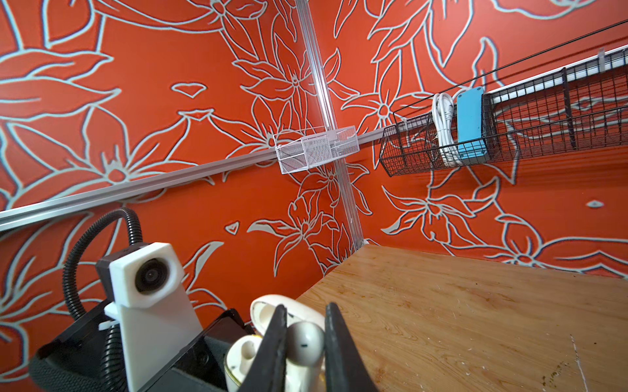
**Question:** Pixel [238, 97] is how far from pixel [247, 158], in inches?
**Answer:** 7.1 inches.

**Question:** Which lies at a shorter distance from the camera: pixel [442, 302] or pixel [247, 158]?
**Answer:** Pixel [442, 302].

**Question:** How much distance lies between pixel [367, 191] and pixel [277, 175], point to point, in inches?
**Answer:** 14.4 inches.

